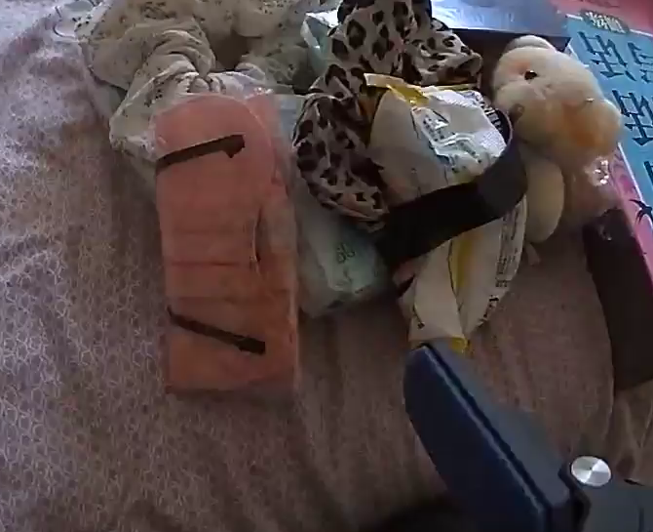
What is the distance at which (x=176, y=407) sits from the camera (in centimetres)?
19.0

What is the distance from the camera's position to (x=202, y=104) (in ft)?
0.57

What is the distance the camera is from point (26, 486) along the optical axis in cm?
16.4

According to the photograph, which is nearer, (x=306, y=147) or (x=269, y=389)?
(x=306, y=147)

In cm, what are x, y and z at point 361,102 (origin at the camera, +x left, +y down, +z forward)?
(-1.2, -5.0, 18.3)

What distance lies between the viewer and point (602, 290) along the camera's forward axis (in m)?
0.26

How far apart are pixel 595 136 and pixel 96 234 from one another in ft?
0.63

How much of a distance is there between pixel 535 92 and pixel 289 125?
0.10m

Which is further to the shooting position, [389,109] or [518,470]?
[389,109]

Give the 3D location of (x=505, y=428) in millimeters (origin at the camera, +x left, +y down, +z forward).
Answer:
(-30, 26, 93)

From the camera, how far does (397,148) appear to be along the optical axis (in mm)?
189

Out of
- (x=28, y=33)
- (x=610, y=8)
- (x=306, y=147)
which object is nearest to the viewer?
(x=306, y=147)

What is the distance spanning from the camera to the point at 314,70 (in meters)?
0.23

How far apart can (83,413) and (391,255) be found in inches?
4.45

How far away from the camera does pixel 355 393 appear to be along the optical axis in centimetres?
21.3

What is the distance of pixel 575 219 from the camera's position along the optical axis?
9.32 inches

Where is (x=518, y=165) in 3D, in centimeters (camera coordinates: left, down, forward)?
(-6.7, -3.2, 19.7)

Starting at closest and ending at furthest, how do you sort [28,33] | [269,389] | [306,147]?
1. [306,147]
2. [269,389]
3. [28,33]

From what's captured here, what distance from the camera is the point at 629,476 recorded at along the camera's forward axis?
24.9 centimetres

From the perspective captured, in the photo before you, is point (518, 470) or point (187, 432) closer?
point (518, 470)

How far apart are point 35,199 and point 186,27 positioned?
0.09 m

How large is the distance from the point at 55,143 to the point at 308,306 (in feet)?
0.39

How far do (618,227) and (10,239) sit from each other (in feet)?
0.81
